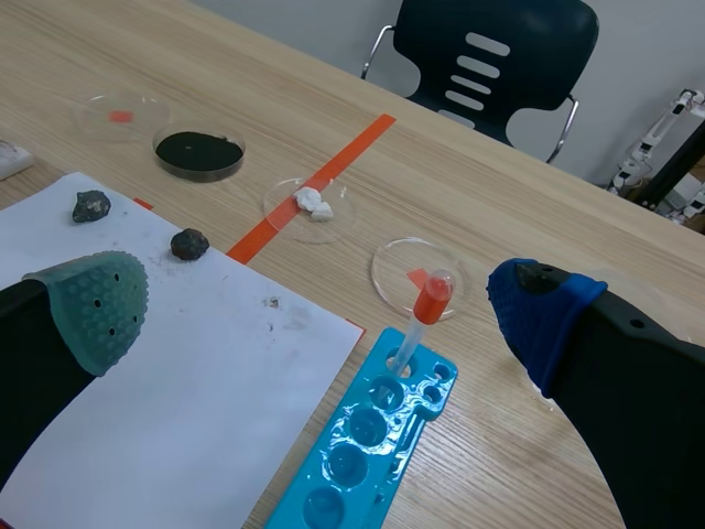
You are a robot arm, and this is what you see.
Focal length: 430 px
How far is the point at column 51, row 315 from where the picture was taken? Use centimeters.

Roughly 8.0 centimeters.

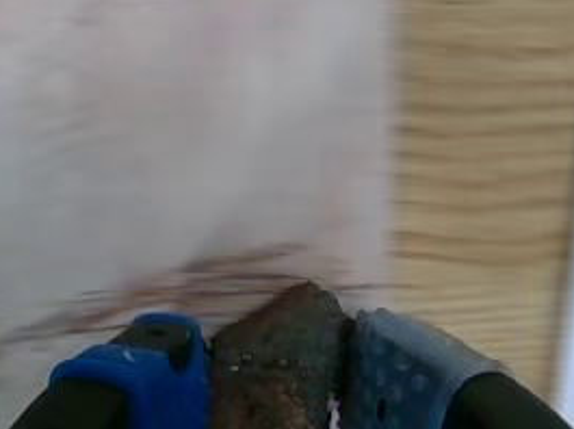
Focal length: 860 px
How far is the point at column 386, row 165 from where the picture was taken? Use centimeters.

Roughly 11.2 centimeters.

